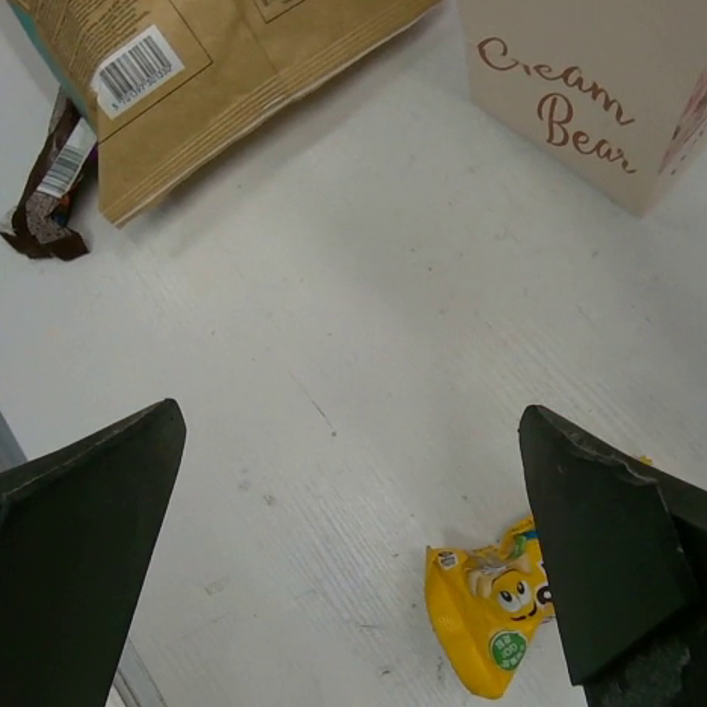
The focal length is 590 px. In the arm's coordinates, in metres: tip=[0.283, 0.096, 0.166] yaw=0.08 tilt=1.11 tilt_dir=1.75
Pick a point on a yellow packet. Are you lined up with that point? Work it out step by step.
Yellow packet: at (487, 594)
Going straight down, the gripper lands at: (420, 449)
Gap right in the picture ~ 0.031 m
Gap up in the picture ~ -0.061 m
Picture right, in the arm's axes = (cos(yaw), sin(yaw)) = (cos(0.08), sin(0.08)) = (0.997, 0.080)
Picture up, in the arm's axes = (-sin(yaw), cos(yaw)) = (-0.080, 0.997)
Move = gap right * picture right + gap up * picture up = 0.031 * (0.997, 0.080) + (-0.061) * (-0.080, 0.997) = (0.036, -0.058) m
New position = tip + move = (0.283, 0.096) + (0.036, -0.058) = (0.319, 0.038) m
Distance to move = sqrt(0.036**2 + (-0.058)**2) = 0.068 m
Lined up (within 0.02 m)? 0.068 >= 0.02, so no
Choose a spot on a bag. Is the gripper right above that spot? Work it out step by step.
Bag: at (174, 68)
Going straight down, the gripper lands at: (420, 449)
Gap right in the picture ~ -0.112 m
Gap up in the picture ~ 0.182 m
Picture right, in the arm's axes = (cos(yaw), sin(yaw)) = (cos(0.08), sin(0.08)) = (0.997, 0.080)
Picture up, in the arm's axes = (-sin(yaw), cos(yaw)) = (-0.080, 0.997)
Move = gap right * picture right + gap up * picture up = -0.112 * (0.997, 0.080) + 0.182 * (-0.080, 0.997) = (-0.126, 0.172) m
New position = tip + move = (0.283, 0.096) + (-0.126, 0.172) = (0.157, 0.268) m
Distance to move = sqrt((-0.126)**2 + 0.172**2) = 0.213 m
Lined up (within 0.02 m)? 0.213 >= 0.02, so no
